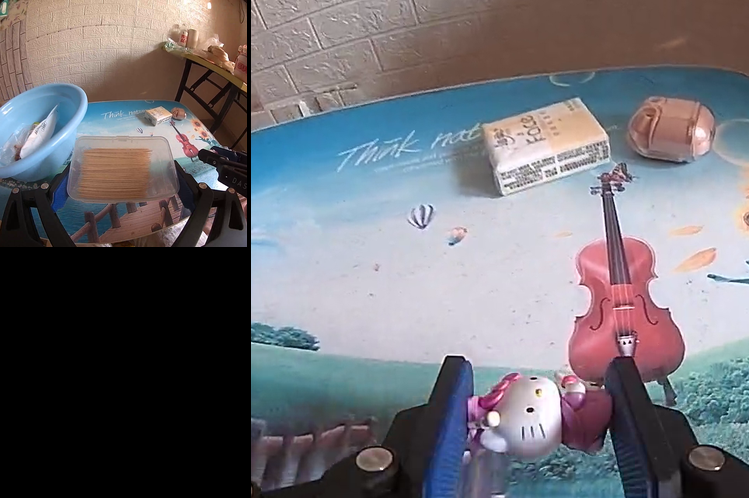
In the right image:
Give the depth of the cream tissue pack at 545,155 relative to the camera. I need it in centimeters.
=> That's 24.5 centimeters.
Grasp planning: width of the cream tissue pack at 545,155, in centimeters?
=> Around 6.3 centimeters across.
